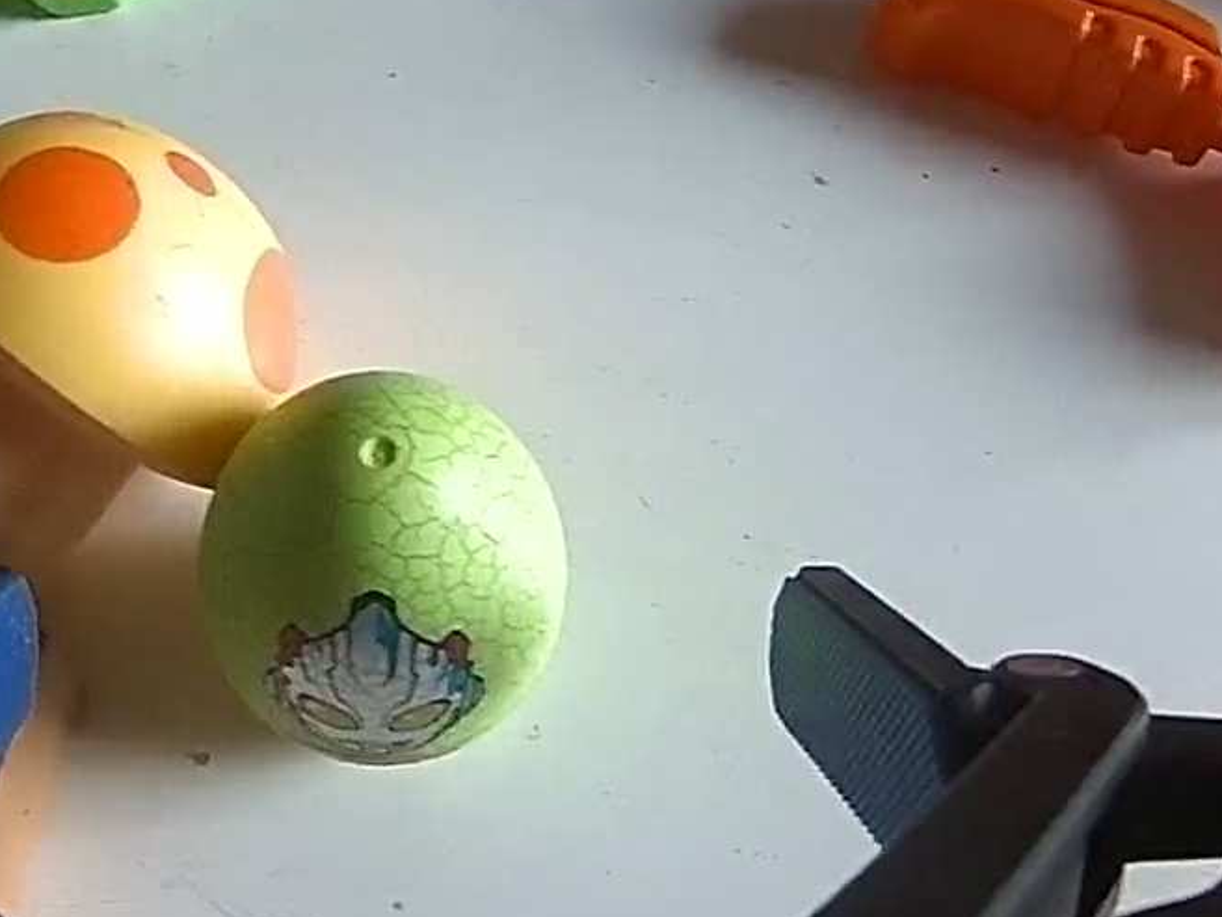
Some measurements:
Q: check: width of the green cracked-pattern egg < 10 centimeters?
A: Yes
